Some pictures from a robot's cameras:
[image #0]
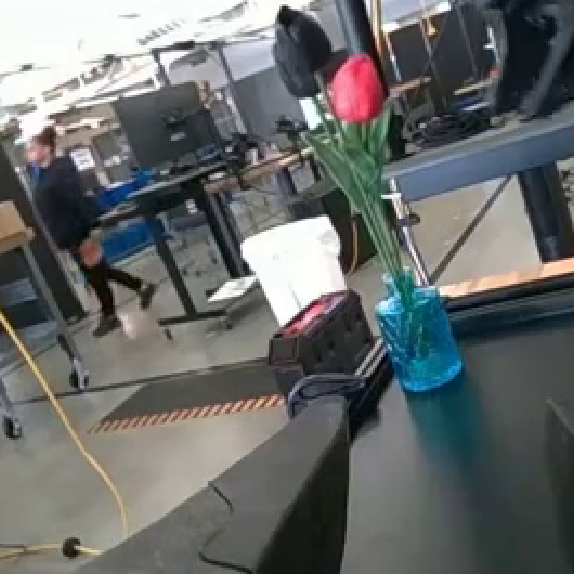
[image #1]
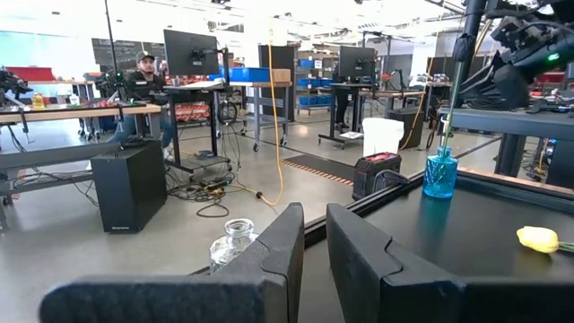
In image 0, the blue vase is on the right.
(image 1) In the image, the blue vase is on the right.
